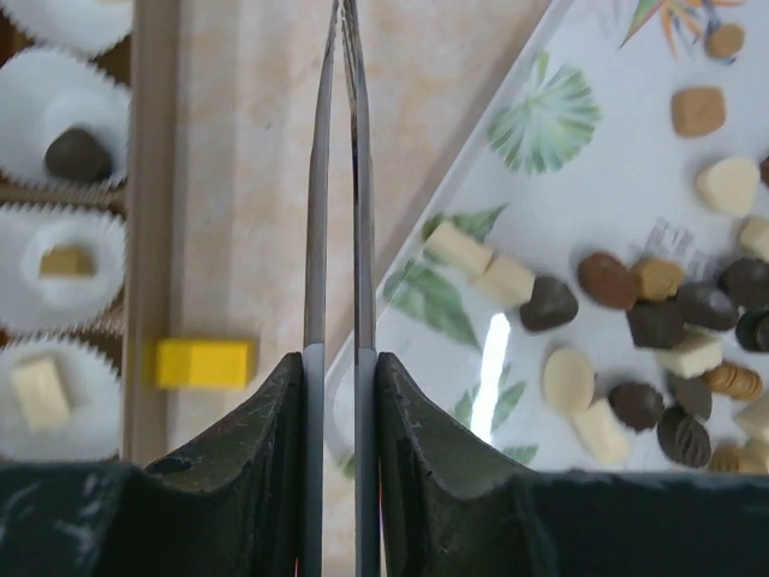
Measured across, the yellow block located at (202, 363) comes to 2.7 centimetres.
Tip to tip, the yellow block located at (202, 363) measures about 5.2 centimetres.
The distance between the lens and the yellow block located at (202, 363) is 28.6 centimetres.
